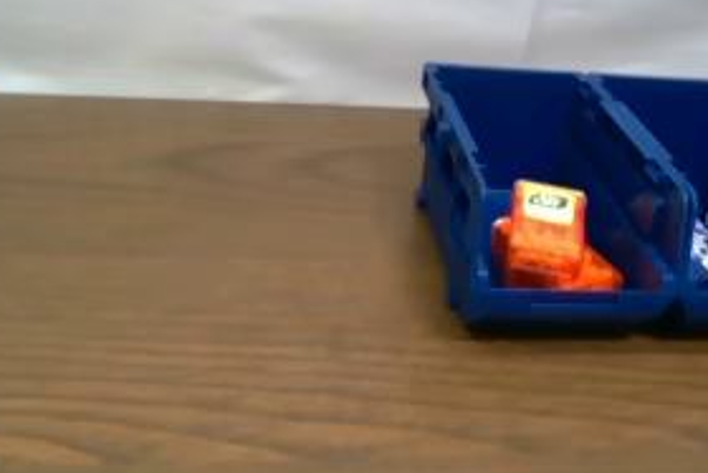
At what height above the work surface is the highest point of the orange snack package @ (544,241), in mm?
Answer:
52 mm
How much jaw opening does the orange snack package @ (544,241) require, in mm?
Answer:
36 mm
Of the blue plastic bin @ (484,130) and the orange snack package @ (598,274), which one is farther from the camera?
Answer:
The blue plastic bin
